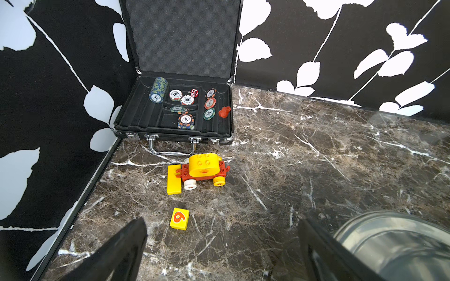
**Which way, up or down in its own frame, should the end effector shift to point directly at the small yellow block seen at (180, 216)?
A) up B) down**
B) down

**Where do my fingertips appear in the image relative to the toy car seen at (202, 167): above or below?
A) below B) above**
A) below

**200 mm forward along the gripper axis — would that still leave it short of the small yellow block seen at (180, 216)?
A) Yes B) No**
B) No

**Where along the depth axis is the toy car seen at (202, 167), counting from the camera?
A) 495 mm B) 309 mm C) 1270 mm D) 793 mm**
B) 309 mm

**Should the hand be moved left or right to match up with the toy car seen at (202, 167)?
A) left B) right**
A) left

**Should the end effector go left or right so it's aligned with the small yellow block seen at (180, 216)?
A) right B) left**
B) left

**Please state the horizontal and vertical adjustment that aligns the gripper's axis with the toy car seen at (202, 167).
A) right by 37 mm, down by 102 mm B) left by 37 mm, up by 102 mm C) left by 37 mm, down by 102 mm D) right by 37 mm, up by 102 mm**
C) left by 37 mm, down by 102 mm

